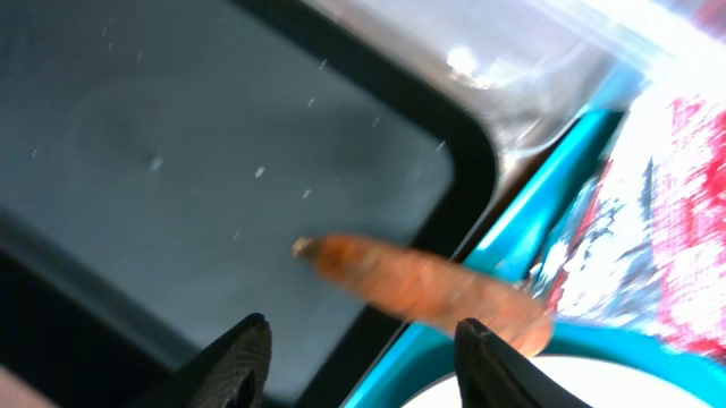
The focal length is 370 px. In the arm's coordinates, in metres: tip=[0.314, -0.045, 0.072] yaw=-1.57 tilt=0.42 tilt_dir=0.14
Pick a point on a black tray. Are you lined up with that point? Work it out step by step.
Black tray: pixel (160, 92)
Spot straight below the gripper: (369, 281)
Gap right in the picture ≈ -0.104 m
Gap up in the picture ≈ 0.084 m
Picture right, in the arm's axes = (cos(yaw), sin(yaw)) = (cos(-1.57), sin(-1.57)) = (0.001, -1.000)
Picture up, in the arm's axes = (-sin(yaw), cos(yaw)) = (1.000, 0.001)
Move = gap right × picture right + gap up × picture up = -0.104 × (0.001, -1.000) + 0.084 × (1.000, 0.001) = (0.084, 0.104) m
New position = tip + move = (0.314, -0.045) + (0.084, 0.104) = (0.398, 0.059) m
Distance to move = √(0.084² + 0.104²) = 0.134 m
Lined up (within 0.02 m)? 0.134 ≥ 0.02, so no
